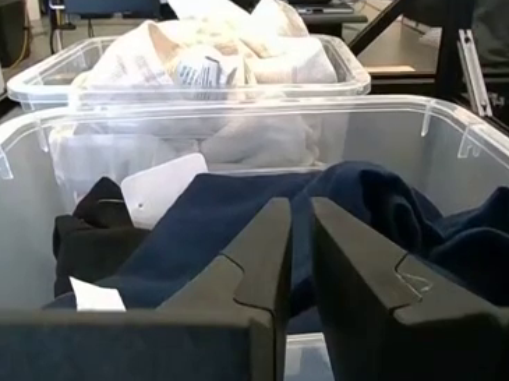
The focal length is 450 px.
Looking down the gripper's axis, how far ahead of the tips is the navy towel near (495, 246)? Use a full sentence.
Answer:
Along where the gripper points, the separation between its tips and the navy towel near (495, 246) is 0.038 meters.
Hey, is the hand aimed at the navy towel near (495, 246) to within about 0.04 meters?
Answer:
No.
